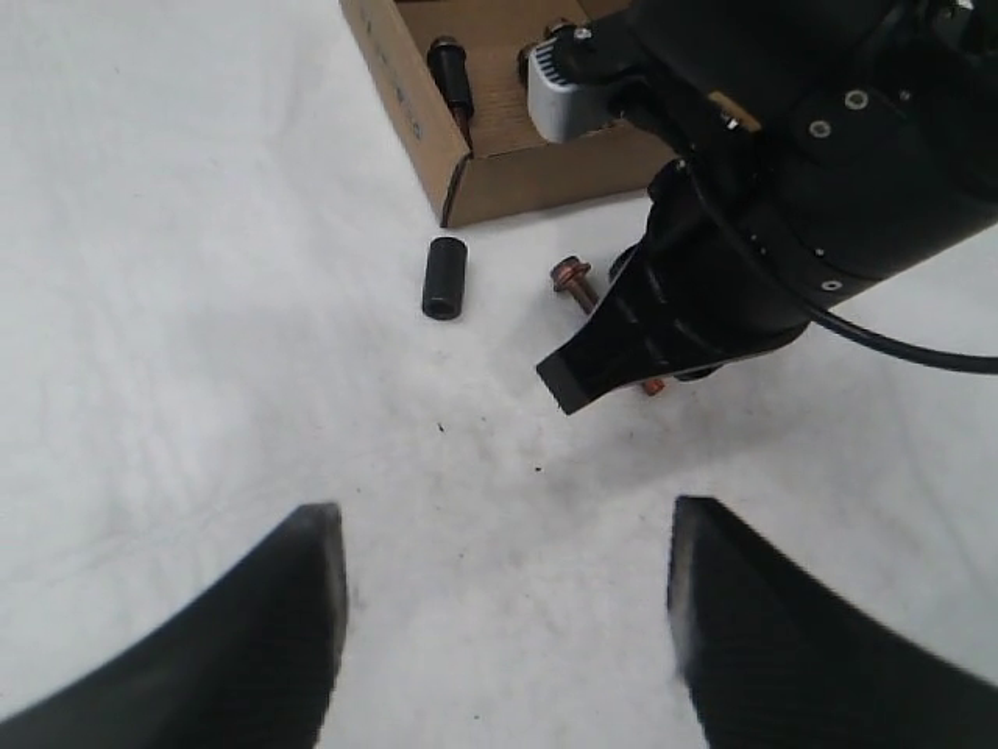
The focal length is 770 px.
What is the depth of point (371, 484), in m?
0.297
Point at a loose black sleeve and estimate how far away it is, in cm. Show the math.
Location: (445, 280)
Opposite edges: (440, 320), (449, 238)
Size in pixels = sqrt((449 - 440)**2 + (320 - 238)**2) = 82 px
Physical size ~ 3.8 cm
Depth = focal length * physical size / size in pixels = 770 * 3.8 / 82 = 35.7 cm
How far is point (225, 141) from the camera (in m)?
0.356
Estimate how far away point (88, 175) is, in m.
0.330
